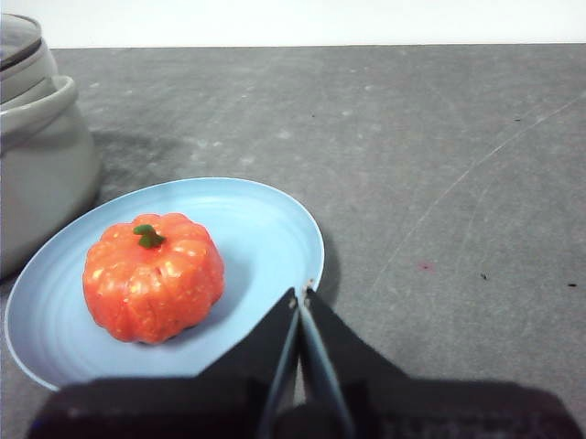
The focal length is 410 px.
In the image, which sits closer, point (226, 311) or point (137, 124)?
point (226, 311)

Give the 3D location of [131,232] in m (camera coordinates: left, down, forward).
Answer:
(0.100, 0.009, 0.244)

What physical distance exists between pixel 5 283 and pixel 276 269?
0.20 metres

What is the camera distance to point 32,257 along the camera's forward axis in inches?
11.66

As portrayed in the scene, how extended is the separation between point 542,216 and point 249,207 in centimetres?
22.7

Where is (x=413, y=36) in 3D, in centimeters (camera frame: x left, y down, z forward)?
(-18.5, -29.9, 68.0)

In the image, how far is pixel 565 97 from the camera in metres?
0.47

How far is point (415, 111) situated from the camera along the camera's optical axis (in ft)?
1.57

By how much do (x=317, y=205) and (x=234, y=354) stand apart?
0.27 m

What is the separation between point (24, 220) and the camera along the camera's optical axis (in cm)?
28.1

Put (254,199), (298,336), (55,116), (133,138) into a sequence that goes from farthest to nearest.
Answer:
(133,138)
(254,199)
(55,116)
(298,336)

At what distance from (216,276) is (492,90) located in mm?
428

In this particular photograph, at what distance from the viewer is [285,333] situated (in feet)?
0.32

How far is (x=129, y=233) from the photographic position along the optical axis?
0.798 feet

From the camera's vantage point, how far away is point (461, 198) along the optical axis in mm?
341

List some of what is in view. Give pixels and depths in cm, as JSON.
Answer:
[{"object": "blue plate", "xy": [266, 229], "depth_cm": 32.0}, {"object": "steamer", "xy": [36, 165], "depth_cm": 27.8}, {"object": "orange-red pumpkin", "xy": [153, 275], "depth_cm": 22.0}]

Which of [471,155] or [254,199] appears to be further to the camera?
[471,155]

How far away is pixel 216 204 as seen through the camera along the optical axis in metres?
0.34
